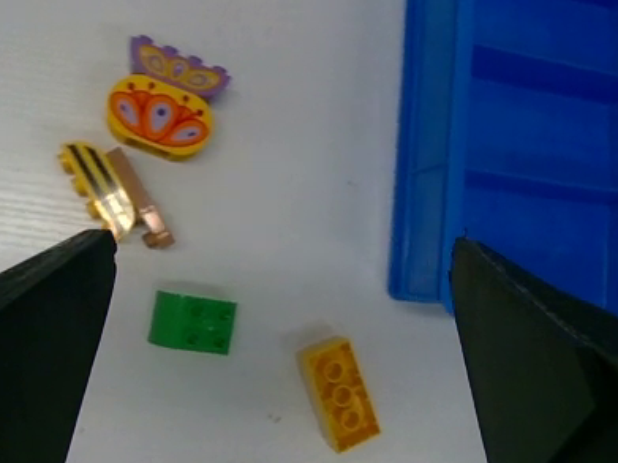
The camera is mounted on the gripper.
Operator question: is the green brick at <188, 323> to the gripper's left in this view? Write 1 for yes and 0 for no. 1
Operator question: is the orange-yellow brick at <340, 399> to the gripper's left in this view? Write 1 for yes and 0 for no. 0
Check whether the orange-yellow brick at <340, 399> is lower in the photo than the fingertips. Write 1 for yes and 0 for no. 1.
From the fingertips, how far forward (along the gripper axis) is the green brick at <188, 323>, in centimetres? 8.5cm more.
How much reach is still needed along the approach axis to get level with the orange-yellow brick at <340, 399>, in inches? Roughly 2.3in ahead of the tips.
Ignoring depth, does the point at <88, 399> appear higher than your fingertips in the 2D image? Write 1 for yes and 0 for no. 0.
